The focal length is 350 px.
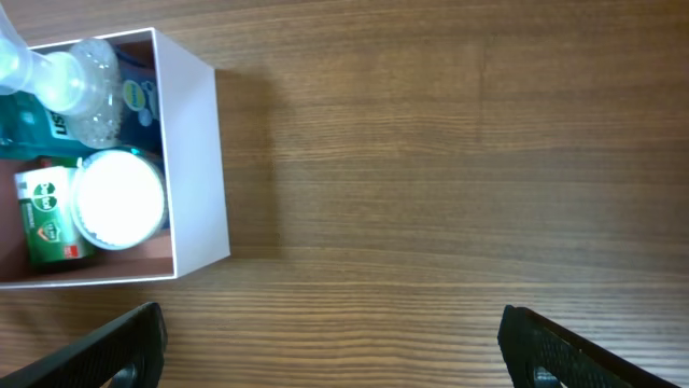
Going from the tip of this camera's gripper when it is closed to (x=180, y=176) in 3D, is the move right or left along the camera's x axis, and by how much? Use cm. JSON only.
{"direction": "left", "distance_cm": 12.6}

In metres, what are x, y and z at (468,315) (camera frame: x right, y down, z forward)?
(0.119, 0.114, 0.323)

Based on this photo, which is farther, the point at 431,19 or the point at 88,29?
the point at 88,29

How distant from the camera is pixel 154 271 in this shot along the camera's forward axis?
289 mm

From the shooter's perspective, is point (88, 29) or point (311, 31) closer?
point (311, 31)

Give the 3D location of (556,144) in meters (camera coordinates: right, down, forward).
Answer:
(0.192, -0.043, 0.310)

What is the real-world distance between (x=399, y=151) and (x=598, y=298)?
0.719 feet

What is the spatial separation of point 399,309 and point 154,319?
276mm

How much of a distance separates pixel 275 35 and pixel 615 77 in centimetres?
31.2

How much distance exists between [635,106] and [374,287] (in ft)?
0.922

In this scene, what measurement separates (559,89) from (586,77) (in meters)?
0.025

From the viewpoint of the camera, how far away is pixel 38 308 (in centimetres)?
38.5

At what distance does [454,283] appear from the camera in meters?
0.324

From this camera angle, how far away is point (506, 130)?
1.035 feet

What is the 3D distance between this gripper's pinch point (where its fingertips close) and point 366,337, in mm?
265

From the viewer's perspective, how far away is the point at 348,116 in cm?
33.4

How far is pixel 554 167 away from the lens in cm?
31.0

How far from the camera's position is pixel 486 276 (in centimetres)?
32.0

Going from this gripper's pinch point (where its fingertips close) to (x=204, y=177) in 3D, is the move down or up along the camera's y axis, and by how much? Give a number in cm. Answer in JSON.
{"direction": "up", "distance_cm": 4.9}

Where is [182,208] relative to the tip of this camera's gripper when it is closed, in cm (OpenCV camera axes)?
(-12.4, -2.3, 17.9)

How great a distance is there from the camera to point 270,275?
348 millimetres

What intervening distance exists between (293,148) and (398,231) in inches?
5.09

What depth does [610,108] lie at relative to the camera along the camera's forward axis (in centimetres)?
30.3

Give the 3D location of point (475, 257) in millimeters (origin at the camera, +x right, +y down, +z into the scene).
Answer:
(124, 59, 321)
